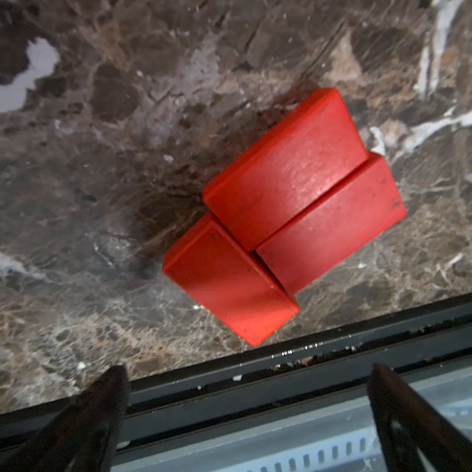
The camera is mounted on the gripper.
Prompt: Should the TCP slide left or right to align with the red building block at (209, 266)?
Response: left

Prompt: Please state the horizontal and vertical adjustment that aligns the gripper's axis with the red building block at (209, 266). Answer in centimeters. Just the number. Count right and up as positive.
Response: -1.5, 2.7

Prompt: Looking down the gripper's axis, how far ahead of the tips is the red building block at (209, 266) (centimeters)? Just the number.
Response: 2.8

